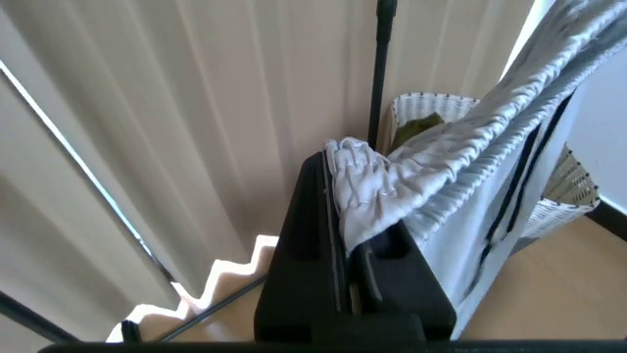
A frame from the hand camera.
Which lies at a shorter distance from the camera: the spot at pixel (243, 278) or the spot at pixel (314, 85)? The spot at pixel (314, 85).
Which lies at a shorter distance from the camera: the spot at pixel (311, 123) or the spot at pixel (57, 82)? The spot at pixel (57, 82).
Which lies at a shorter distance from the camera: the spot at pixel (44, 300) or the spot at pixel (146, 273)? The spot at pixel (44, 300).
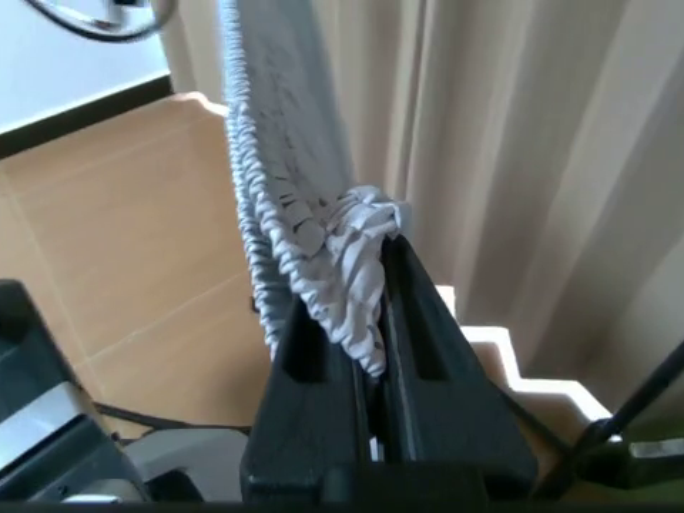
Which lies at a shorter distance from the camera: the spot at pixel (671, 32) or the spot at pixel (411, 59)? The spot at pixel (671, 32).
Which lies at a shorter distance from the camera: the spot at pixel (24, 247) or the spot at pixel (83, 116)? The spot at pixel (24, 247).
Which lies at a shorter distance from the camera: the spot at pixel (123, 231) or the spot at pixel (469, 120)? The spot at pixel (469, 120).
